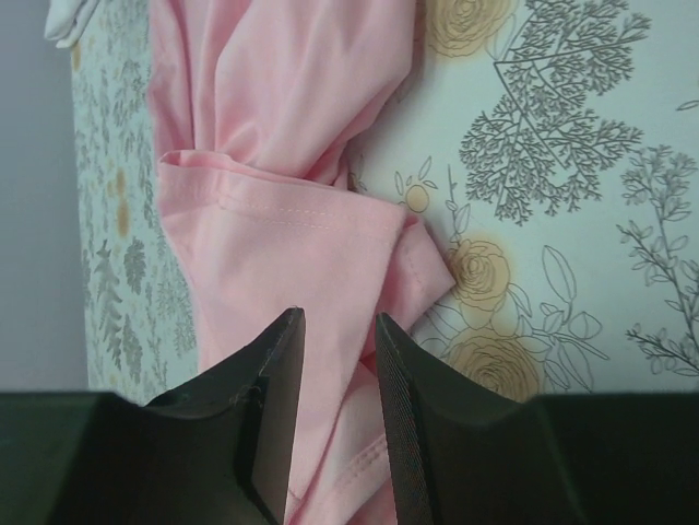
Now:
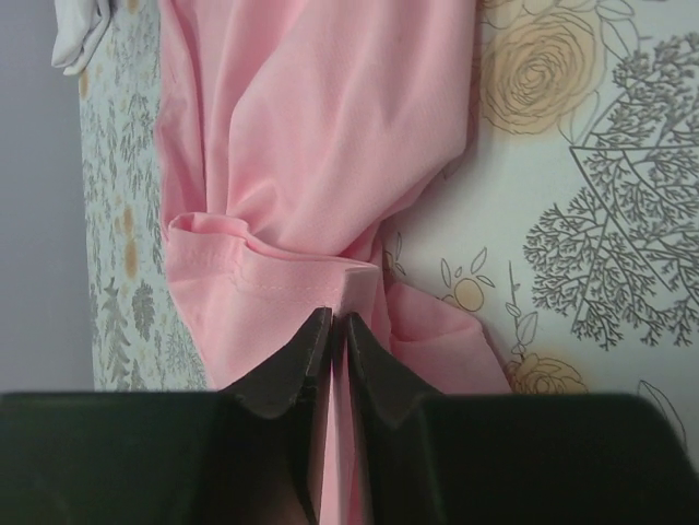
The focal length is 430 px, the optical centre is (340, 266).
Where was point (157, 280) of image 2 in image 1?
[148, 234]
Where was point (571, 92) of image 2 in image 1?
[495, 17]
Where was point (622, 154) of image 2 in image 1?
[531, 64]
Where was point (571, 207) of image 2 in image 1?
[495, 112]
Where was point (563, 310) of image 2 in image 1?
[488, 198]
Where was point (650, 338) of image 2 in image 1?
[551, 210]
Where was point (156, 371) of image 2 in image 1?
[147, 321]
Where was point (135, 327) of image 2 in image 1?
[127, 283]
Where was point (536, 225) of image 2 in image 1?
[469, 131]
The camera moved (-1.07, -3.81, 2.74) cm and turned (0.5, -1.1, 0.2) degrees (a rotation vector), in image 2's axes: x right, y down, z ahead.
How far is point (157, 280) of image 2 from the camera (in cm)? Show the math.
Match in image 1: (148, 234)
Lens distortion: small
With the camera's turn undone = (148, 234) rotated by (-0.5, 1.1, -0.2) degrees = (158, 239)
Parallax in y = 239 - 280 = -41 px
Pixels from centre = 239 - 266 = -27 px
Depth = (focal length * move down - pixels from centre * move ahead) / parallax = (430 * (-3.81) - (-27) * 2.74) / (-41) = (-1638.3 - (-73.98)) / (-41) = -1564.32 / (-41) = 38.2 cm
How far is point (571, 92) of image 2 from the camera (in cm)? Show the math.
Match in image 1: (495, 17)
Lens distortion: small
With the camera's turn undone = (495, 17) rotated by (-0.5, 1.1, -0.2) degrees = (503, 20)
Parallax in y = 20 - 92 = -72 px
Pixels from centre = 20 - 266 = -246 px
Depth = (focal length * move down - pixels from centre * move ahead) / parallax = (430 * (-3.81) - (-246) * 2.74) / (-72) = (-1638.3 - (-674.04)) / (-72) = -964.26 / (-72) = 13.4 cm
